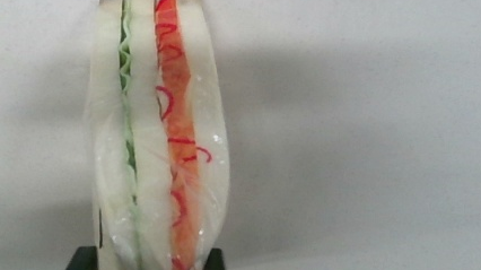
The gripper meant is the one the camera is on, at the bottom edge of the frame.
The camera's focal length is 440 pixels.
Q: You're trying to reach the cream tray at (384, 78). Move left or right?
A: right
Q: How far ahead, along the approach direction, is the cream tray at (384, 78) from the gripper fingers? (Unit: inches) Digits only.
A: 3.0
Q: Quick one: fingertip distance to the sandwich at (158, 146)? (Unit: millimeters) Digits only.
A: 46
